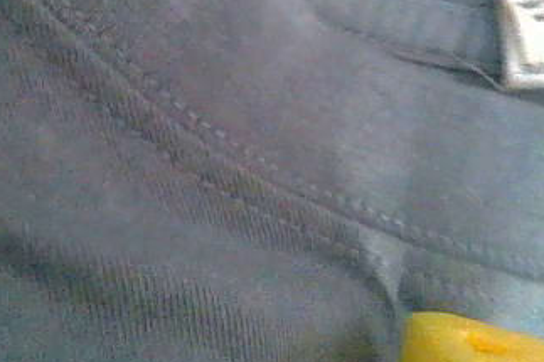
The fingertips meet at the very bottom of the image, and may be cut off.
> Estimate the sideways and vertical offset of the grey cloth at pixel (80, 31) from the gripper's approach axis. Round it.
left 2 centimetres, then up 5 centimetres
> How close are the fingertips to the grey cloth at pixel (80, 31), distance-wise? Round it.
about 5 centimetres
